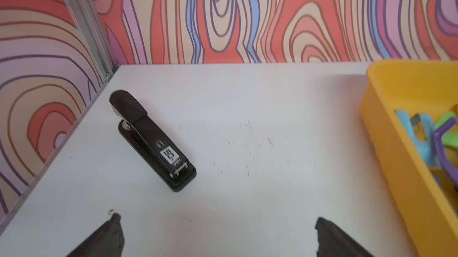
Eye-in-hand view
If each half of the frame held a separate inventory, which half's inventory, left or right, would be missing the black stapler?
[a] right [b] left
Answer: a
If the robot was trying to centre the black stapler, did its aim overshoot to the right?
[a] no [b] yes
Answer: b
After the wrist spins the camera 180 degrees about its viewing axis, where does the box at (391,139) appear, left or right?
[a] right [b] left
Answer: b
